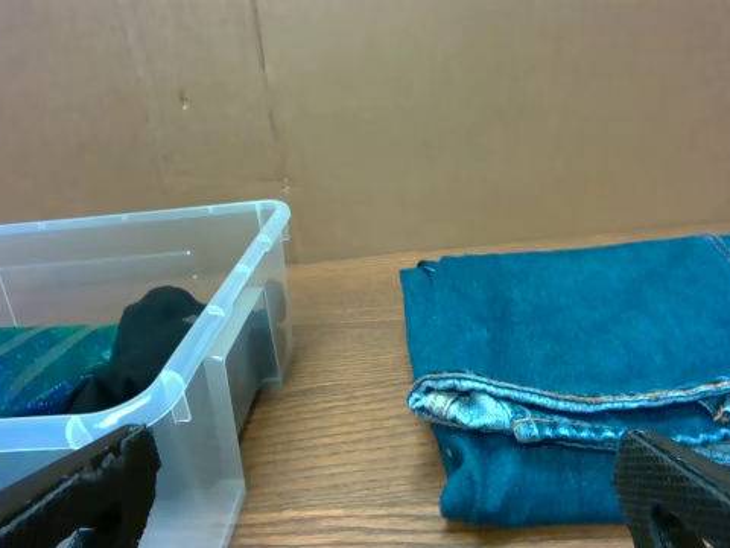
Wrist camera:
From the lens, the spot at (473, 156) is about 59.6 centimetres away.
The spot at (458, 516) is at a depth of 27.1 centimetres.
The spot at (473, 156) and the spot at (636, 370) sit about 35.9 centimetres from each other.
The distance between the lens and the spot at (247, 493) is 32.4 centimetres.
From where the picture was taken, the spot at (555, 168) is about 60.3 centimetres away.
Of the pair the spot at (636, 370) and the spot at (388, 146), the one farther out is the spot at (388, 146).
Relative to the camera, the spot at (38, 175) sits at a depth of 59.9 centimetres.
